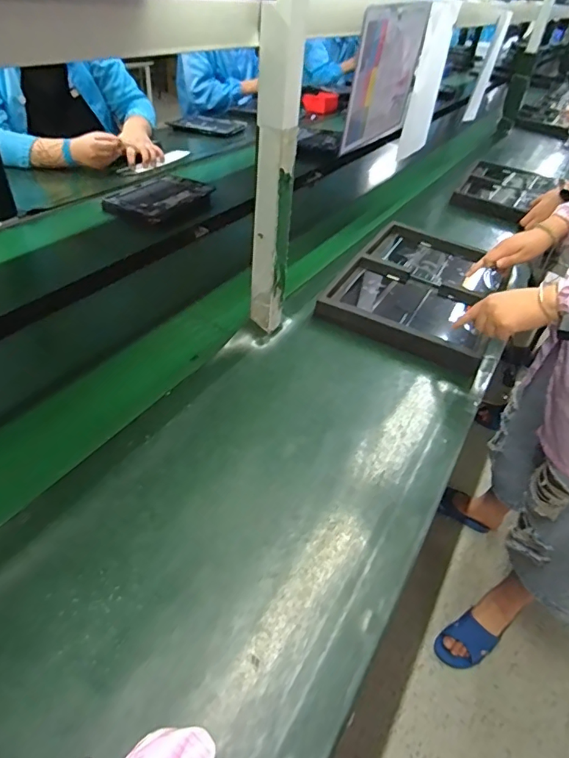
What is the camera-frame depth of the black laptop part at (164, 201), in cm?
117.7
